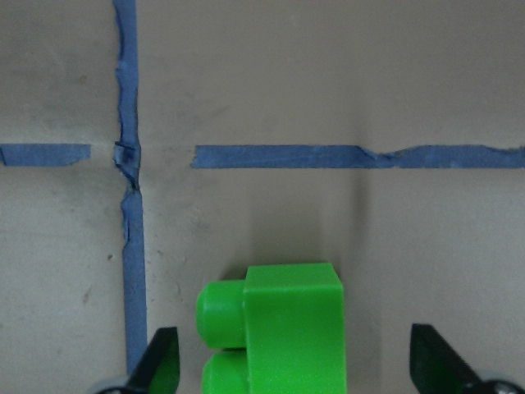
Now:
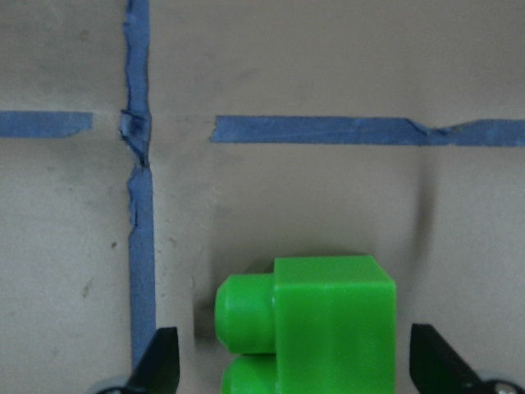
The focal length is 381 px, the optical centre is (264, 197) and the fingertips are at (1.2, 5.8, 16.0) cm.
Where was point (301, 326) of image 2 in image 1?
[266, 323]
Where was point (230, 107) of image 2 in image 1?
[207, 138]
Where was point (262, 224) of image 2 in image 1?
[236, 237]
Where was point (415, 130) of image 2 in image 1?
[364, 156]
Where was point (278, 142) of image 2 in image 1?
[249, 167]
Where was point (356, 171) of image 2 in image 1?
[315, 190]
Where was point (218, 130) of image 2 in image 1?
[198, 157]
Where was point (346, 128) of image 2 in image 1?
[306, 154]
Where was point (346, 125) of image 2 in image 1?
[306, 152]
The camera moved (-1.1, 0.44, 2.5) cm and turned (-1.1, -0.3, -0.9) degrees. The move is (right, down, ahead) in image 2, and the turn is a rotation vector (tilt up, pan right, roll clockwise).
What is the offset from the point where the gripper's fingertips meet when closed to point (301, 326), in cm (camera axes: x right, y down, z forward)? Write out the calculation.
Same point in image 1: (266, 323)
Lens distortion: small
Corrected for the turn = (266, 323) rotated by (1.1, 0.3, 0.9) degrees = (266, 315)
Disparity in x = 266 - 301 = -35 px
Pixels from centre = 266 - 264 = 2 px
Depth = (focal length × move right - pixels from centre × move ahead) / disparity = (381 × (-1.1) - 2 × 2.5) / (-35) = (-419.1 - 5) / (-35) = -424.1 / (-35) = 12.1 cm
Right of the camera = (x - centre x) × depth / focal length = (301 - 264) × 12.1 / 381 = 1.2 cm
Down from the camera = (y - centre y) × depth / focal length = (326 - 197) × 12.1 / 381 = 4.1 cm
Offset = (right, down, depth) - fingertips = (1.2, 4.1, 12.1) - (1.2, 5.8, 16.0) = (0.0, -1.7, -3.9) cm
If I closed now, would that point be between the fingertips? no
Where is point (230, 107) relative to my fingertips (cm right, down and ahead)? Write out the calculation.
Same point in image 1: (207, 138)
Lens distortion: small
Corrected for the turn = (207, 138) rotated by (1.1, 0.3, 0.9) degrees = (210, 130)
Disparity in y = 130 - 107 = 23 px
Pixels from centre = 130 - 197 = -67 px
Depth = (focal length × move down - pixels from centre × move ahead) / disparity = (381 × 0.44 - (-67) × 2.5) / 23 = (167.64 - (-167.5)) / 23 = 335.14 / 23 = 14.6 cm
Right of the camera = (x - centre x) × depth / focal length = (230 - 264) × 14.6 / 381 = -1.3 cm
Down from the camera = (y - centre y) × depth / focal length = (107 - 197) × 14.6 / 381 = -3.4 cm
Offset = (right, down, depth) - fingertips = (-1.3, -3.4, 14.6) - (1.2, 5.8, 16.0) = (-2.5, -9.2, -1.4) cm
If I closed now, would that point be between the fingertips? no
